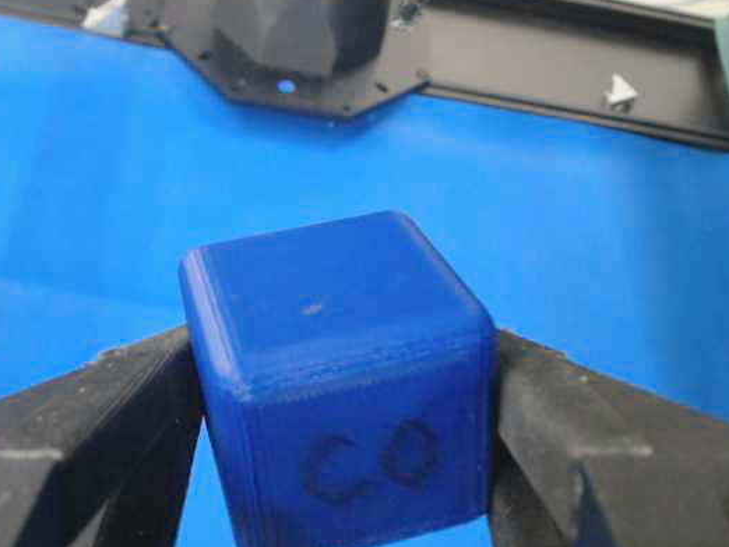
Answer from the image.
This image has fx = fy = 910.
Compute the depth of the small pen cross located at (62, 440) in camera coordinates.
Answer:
There isn't a small pen cross in this view.
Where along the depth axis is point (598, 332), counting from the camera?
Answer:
The depth is 57.4 cm.
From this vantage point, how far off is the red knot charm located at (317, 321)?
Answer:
This photo doesn't show any red knot charm.
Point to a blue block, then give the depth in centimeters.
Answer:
(337, 380), 11.4 cm
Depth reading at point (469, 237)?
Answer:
Roughly 60.2 cm.
